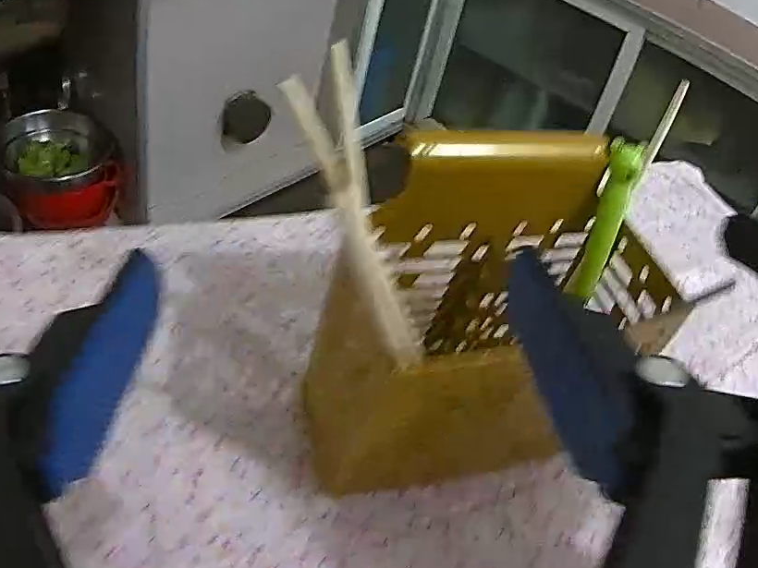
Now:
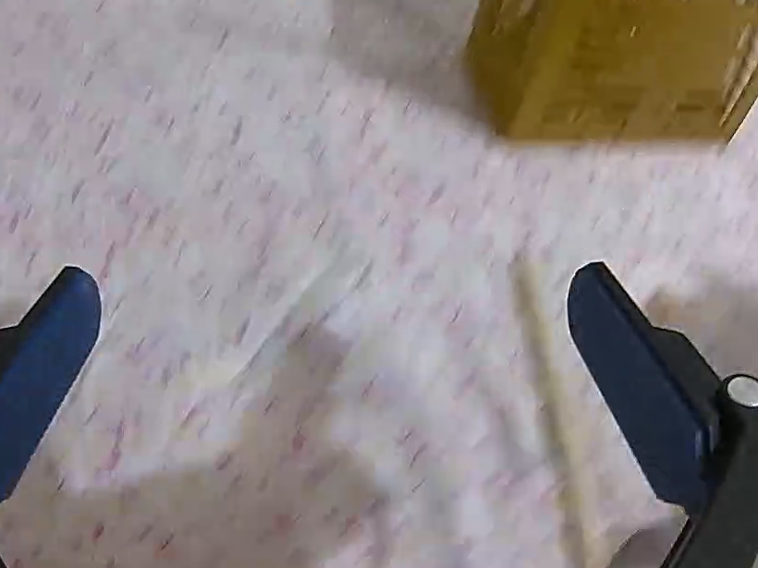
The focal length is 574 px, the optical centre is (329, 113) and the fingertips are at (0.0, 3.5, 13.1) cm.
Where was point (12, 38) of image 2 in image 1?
out of view
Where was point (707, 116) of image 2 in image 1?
[544, 446]
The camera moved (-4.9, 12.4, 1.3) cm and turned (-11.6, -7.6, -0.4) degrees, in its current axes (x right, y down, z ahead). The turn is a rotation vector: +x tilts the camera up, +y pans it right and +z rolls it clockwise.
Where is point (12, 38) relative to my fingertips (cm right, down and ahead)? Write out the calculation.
Match in image 1: out of view, so can't triangulate
Estimated depth: about 27.3 cm
Right of the camera: about -17.1 cm
Down from the camera: about -4.0 cm
From the fingertips = (right, down, depth) - fingertips = (-17.1, -4.0, 27.3) - (0.0, 3.5, 13.1) = (-17.1, -7.5, 14.2) cm
Would closing now pinch that exact spot? no
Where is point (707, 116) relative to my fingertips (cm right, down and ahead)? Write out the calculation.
Match in image 1: (544, 446)
Lens distortion: too large to triangulate
Estimated depth: about 25.3 cm
Right of the camera: about 19.8 cm
Down from the camera: about 0.2 cm
From the fingertips = (right, down, depth) - fingertips = (19.8, 0.2, 25.3) - (0.0, 3.5, 13.1) = (19.8, -3.3, 12.2) cm
Would closing now pinch that exact spot? no
